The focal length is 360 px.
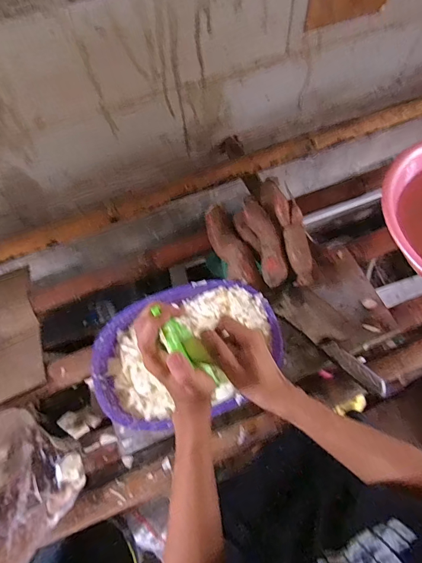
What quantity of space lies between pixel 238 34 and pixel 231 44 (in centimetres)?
2.3

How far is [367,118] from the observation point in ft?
2.969

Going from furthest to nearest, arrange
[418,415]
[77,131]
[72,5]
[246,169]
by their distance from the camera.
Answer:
1. [418,415]
2. [246,169]
3. [77,131]
4. [72,5]

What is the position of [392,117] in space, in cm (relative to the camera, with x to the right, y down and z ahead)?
(49.6, -44.8, 91.3)

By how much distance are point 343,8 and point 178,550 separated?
0.955 metres

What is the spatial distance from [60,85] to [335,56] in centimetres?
62.2

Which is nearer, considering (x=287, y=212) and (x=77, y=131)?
(x=287, y=212)

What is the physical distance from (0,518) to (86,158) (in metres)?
0.661

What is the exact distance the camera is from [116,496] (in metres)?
0.602

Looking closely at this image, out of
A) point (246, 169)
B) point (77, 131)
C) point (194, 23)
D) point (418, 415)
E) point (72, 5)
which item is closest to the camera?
point (72, 5)

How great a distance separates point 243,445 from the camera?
61.8 cm

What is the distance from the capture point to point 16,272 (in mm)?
825

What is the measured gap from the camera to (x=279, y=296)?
0.704 meters

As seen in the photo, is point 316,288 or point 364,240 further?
point 364,240

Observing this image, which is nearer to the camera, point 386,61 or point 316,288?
point 316,288

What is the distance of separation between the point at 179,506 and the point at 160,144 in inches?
28.75

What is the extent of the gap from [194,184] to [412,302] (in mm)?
534

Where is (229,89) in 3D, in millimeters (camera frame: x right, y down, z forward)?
(42, -439, 778)

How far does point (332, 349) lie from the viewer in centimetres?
64.0

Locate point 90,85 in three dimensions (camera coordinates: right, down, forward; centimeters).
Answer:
(-22.4, -37.2, 66.0)

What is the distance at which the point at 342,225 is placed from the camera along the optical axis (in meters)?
1.664

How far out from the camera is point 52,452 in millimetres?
596

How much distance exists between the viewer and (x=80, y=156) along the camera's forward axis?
0.804 m
